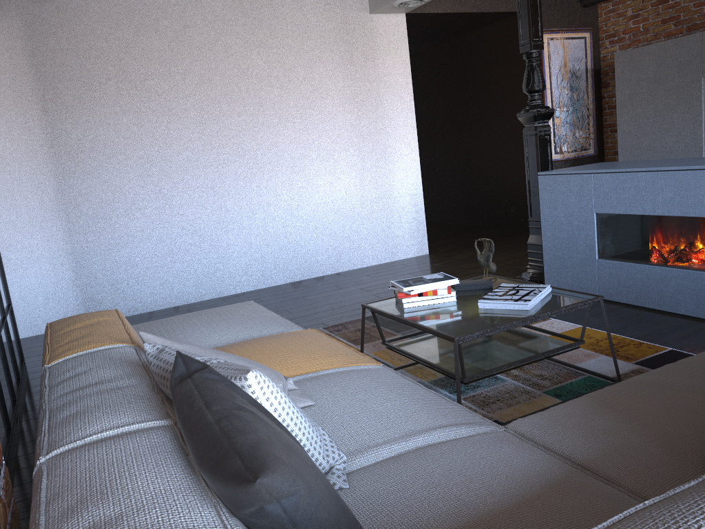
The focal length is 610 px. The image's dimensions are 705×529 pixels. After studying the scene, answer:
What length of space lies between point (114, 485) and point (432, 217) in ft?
27.2

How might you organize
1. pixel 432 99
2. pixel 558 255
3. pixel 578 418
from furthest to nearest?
pixel 432 99 → pixel 558 255 → pixel 578 418

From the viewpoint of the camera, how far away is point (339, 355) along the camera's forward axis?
228 centimetres

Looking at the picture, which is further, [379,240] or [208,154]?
[379,240]

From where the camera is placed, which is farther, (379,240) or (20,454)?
(379,240)

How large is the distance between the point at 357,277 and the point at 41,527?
4.81 m

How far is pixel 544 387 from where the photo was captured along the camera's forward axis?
269 centimetres

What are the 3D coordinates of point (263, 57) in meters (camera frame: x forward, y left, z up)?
(5.45, 0.80, 1.88)

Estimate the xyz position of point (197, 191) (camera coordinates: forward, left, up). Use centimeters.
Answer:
(533, 136, 67)

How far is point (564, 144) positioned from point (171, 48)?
441 cm

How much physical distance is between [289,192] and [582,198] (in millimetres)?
2737

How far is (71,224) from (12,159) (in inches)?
25.1

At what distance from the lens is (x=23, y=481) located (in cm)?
242

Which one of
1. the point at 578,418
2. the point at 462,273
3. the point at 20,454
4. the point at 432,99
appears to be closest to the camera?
the point at 578,418

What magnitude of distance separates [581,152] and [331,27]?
11.0 ft

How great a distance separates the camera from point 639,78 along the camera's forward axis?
19.6ft

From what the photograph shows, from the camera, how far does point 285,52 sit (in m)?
5.53

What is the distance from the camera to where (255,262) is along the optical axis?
5.63m

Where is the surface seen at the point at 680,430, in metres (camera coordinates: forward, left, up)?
(1.41, -0.76, -0.37)

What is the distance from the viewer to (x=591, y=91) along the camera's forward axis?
7.12 m

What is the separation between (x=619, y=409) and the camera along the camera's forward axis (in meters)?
1.57

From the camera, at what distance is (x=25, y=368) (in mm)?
3968

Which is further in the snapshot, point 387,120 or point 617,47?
point 617,47
